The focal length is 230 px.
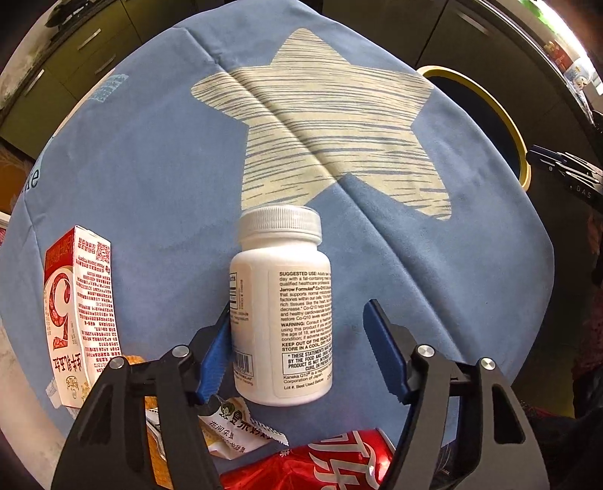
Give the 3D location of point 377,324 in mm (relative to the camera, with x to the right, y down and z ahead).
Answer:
(35, 34, 96)

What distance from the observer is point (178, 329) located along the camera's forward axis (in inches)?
4.79

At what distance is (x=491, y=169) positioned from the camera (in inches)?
5.63

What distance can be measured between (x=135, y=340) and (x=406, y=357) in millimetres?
158

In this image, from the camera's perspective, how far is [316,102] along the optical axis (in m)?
0.148

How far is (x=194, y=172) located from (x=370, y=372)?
0.168 m

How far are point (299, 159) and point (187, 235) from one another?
0.277 feet

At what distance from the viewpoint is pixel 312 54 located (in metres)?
0.157

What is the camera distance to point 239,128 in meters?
0.142

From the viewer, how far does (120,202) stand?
13.1cm

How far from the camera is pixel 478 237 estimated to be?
0.136m

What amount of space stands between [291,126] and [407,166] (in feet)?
0.280

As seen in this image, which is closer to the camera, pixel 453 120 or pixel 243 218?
pixel 243 218

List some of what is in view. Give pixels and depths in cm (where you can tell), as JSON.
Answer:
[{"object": "red-and-white carton", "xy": [81, 313]}, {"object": "white supplement bottle", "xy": [283, 316], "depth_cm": 8.6}, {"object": "crumpled snack wrapper", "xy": [241, 434], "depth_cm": 9.5}, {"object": "dented red soda can", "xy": [320, 464]}, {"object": "blue cloth", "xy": [158, 158], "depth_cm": 13.7}]

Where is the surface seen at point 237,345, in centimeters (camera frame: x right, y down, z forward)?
(-2.7, 4.2, 9.2)

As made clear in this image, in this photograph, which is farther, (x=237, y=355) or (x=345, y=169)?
(x=345, y=169)

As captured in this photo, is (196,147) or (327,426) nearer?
(327,426)

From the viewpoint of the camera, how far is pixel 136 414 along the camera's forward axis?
5.0cm
